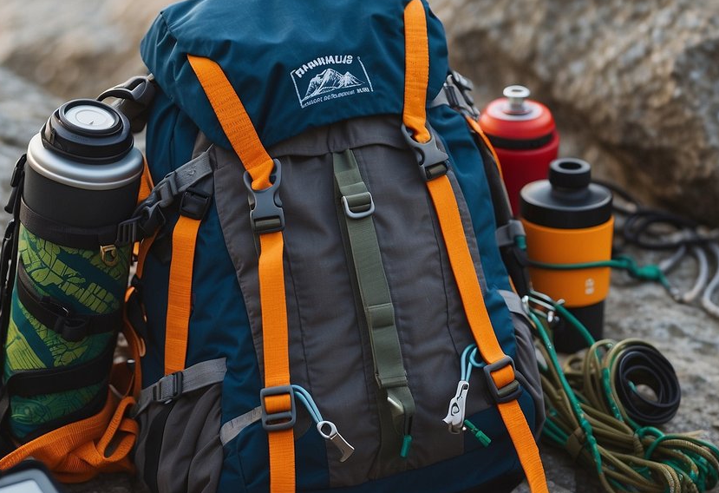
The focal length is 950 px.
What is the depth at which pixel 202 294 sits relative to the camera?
2574 mm

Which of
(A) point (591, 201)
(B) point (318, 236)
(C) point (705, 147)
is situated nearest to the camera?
(B) point (318, 236)

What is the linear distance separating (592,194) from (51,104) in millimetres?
3083

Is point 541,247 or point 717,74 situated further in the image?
point 717,74

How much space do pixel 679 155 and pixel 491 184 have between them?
56.0 inches

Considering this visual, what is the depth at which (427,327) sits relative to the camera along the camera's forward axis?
102 inches

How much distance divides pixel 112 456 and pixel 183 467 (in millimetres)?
334

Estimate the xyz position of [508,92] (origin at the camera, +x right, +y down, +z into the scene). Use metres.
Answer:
(0.54, -0.56, 3.51)

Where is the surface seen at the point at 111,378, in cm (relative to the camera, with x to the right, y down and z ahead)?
(-82, 44, 310)

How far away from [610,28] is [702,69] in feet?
1.63

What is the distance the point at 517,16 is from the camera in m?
4.64

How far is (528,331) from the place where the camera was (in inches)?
111

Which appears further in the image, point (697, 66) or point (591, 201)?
point (697, 66)

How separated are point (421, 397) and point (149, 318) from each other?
83cm

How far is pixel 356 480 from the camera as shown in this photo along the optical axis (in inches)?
98.6

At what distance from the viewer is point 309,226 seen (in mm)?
2560

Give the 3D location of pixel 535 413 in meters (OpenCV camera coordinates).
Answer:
(0.50, 0.48, 2.72)

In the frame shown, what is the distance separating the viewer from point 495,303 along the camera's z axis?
2.71 metres

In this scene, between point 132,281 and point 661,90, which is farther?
point 661,90

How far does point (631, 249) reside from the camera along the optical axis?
164 inches

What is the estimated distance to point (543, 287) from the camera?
339 centimetres

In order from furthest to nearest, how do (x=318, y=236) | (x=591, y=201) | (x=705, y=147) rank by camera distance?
1. (x=705, y=147)
2. (x=591, y=201)
3. (x=318, y=236)

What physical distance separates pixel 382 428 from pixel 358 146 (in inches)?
30.5
